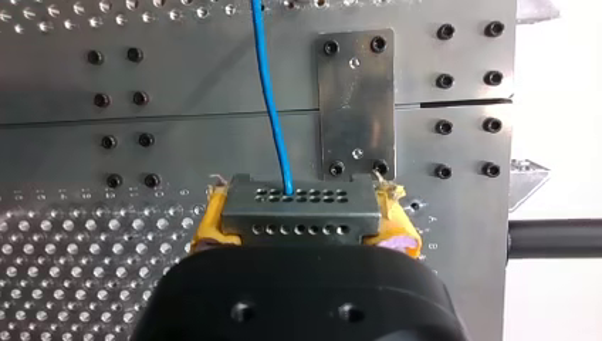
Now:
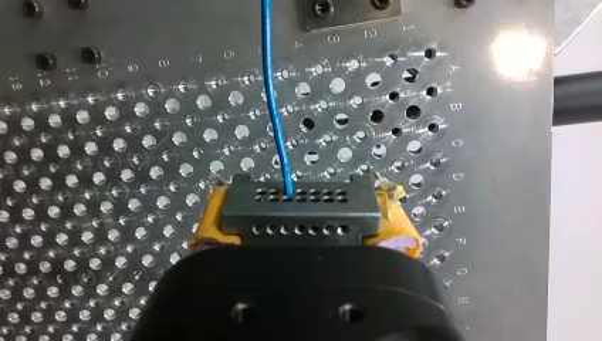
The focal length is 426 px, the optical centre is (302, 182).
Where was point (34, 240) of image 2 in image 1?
[82, 316]
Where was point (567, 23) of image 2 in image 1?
[524, 186]
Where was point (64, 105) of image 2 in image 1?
[124, 214]
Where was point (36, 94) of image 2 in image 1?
[101, 203]
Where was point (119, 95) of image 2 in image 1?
[171, 212]
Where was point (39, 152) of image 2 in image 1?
[96, 247]
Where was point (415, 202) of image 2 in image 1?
hidden
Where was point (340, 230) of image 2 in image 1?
moved
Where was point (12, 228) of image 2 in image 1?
[64, 304]
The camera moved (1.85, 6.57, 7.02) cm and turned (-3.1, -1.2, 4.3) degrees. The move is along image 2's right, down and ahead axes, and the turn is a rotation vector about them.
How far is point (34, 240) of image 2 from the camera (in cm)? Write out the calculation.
Same point in image 1: (82, 316)
Lens distortion: small
Without the rotation = (82, 316) rotated by (3.1, 1.2, -4.3) degrees = (106, 305)
Parallax in x = 106 - 34 = 72 px
Pixels from centre = 106 - 302 = -196 px
Depth = (focal length * move right - pixels from centre * move ahead) / parallax = (426 * 1.85 - (-196) * 7.02) / 72 = (788.1 - (-1375.92)) / 72 = 2164.02 / 72 = 30.1 cm
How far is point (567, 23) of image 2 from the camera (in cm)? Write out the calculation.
Same point in image 1: (524, 186)
Lens distortion: small
Without the rotation = (524, 186) rotated by (3.1, 1.2, -4.3) degrees = (535, 146)
Parallax in y = 146 - 23 = 123 px
Pixels from centre = 146 - 182 = -36 px
Depth = (focal length * move down - pixels from centre * move ahead) / parallax = (426 * 6.57 - (-36) * 7.02) / 123 = (2798.82 - (-252.72)) / 123 = 3051.54 / 123 = 24.8 cm
